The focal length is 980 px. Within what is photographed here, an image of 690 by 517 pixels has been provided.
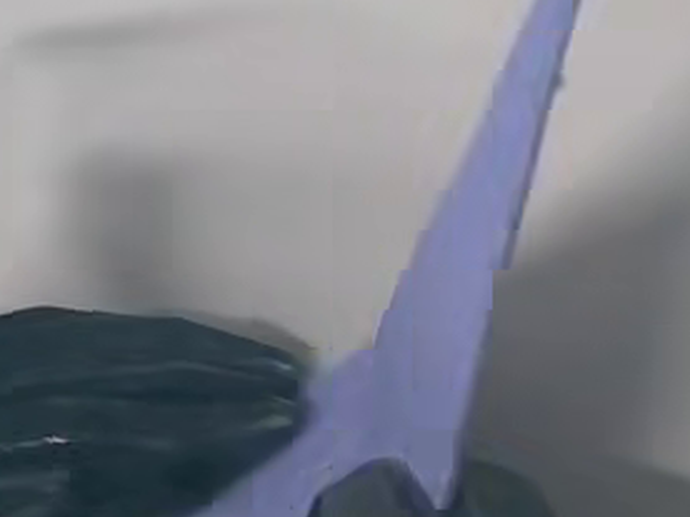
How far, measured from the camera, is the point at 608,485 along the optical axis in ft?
0.32

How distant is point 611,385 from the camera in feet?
0.33

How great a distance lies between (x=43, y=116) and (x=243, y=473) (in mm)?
116

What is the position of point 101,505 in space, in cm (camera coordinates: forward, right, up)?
(12.3, -3.1, -3.2)

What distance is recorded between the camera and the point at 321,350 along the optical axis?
13.6cm

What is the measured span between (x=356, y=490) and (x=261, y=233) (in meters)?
0.08

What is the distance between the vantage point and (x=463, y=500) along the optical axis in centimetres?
7.6

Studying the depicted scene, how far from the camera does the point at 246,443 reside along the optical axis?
0.12 m

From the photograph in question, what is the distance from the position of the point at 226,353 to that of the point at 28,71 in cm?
12.7

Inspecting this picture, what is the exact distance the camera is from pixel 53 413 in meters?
0.12

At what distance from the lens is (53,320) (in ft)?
0.44

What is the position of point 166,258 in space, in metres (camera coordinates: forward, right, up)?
(0.169, -0.031, 0.000)

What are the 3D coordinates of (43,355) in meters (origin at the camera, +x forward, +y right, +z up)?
(0.130, -0.040, -0.013)

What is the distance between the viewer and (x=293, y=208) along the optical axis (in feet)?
0.49

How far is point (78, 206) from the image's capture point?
0.637 ft
